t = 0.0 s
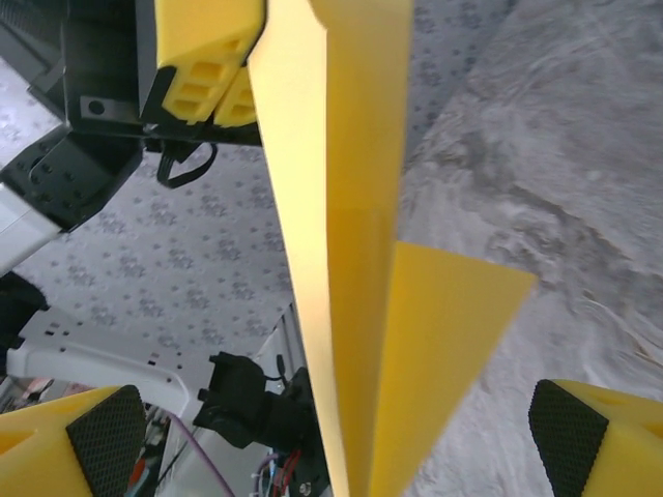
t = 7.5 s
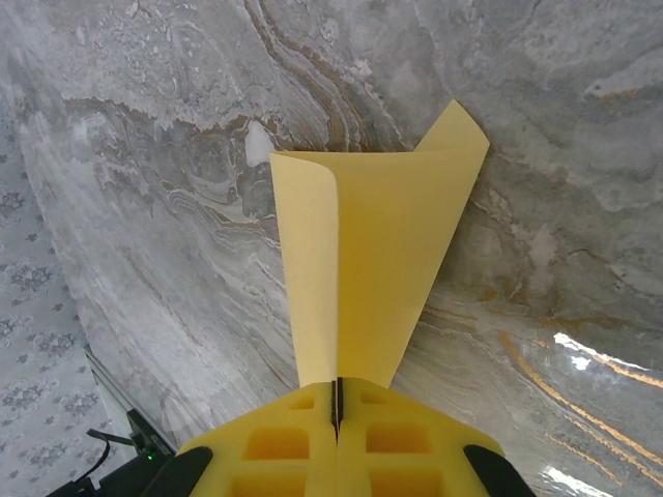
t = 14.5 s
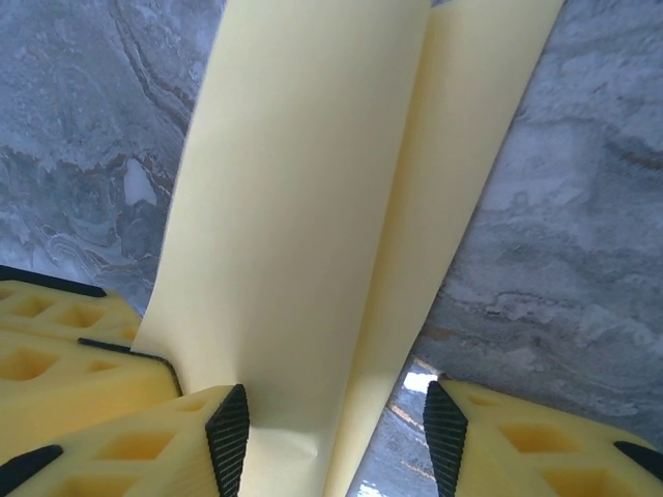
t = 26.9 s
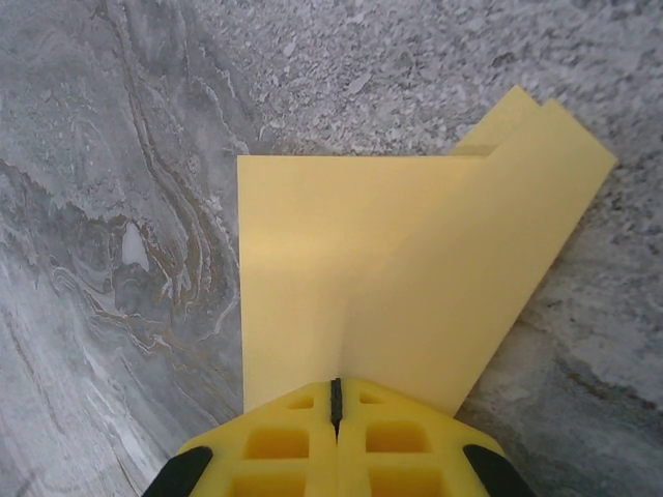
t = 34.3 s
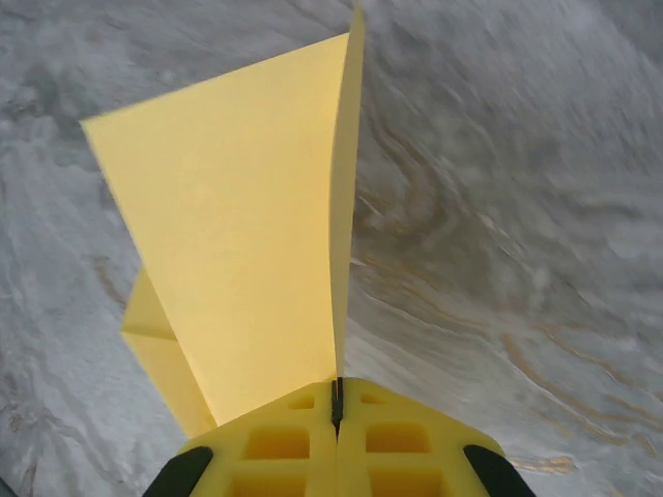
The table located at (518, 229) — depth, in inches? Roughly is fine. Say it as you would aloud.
Seven inches.
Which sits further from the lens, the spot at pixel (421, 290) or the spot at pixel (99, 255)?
The spot at pixel (99, 255).
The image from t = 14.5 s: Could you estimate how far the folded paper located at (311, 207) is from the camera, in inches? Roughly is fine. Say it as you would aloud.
Four inches.
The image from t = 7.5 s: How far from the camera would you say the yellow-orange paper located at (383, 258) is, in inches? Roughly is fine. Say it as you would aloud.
Four inches.
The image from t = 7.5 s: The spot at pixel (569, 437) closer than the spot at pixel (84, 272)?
Yes.
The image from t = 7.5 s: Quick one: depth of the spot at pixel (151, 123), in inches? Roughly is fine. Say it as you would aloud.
Eight inches.
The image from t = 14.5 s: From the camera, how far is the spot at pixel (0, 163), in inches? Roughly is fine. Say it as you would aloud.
Nine inches.
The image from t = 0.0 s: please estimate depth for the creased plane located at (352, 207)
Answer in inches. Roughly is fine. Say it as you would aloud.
Four inches.
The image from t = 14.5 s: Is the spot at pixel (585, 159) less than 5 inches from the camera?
Yes.
